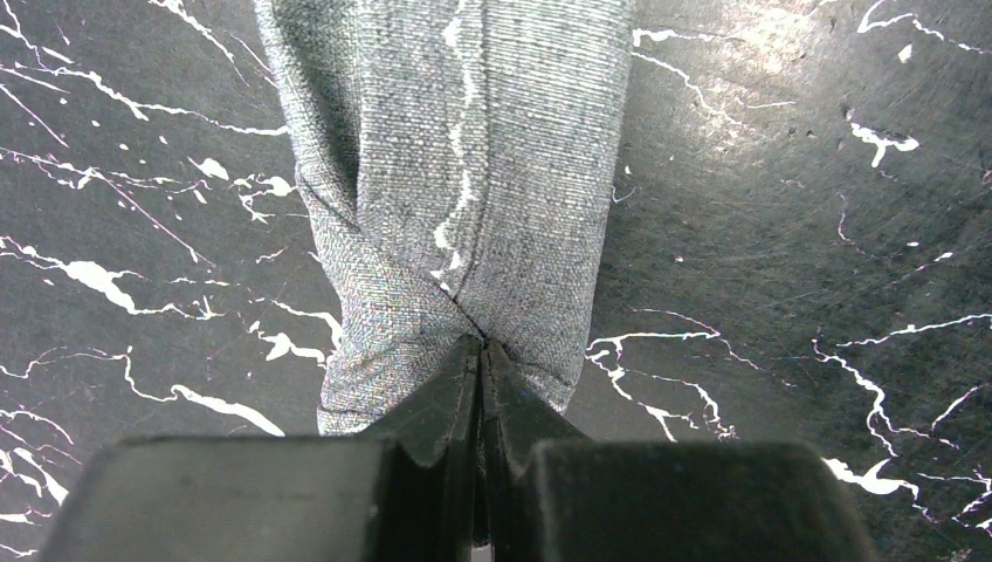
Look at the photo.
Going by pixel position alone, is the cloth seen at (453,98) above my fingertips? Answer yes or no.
Yes
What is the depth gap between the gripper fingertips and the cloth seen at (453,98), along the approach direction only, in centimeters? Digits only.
2.5
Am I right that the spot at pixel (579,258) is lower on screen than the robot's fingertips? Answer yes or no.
No
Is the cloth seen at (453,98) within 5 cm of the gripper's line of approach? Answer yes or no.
No
